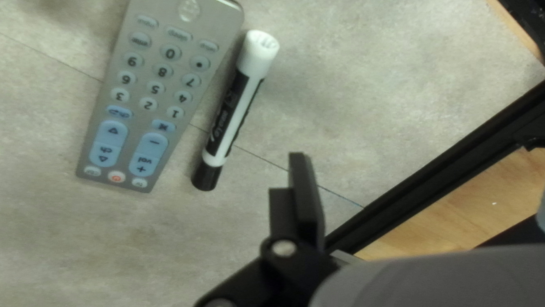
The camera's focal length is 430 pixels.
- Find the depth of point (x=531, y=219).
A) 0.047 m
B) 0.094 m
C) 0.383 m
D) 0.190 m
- C
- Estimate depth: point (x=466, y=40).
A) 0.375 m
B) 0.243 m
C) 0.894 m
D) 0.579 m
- B
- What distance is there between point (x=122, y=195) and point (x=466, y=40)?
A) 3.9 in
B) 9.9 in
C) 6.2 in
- B
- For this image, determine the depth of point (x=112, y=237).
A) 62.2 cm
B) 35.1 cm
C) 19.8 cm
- B
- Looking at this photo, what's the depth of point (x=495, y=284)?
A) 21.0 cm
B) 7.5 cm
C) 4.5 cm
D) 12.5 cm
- B
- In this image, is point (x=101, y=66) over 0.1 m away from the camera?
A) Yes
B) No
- A
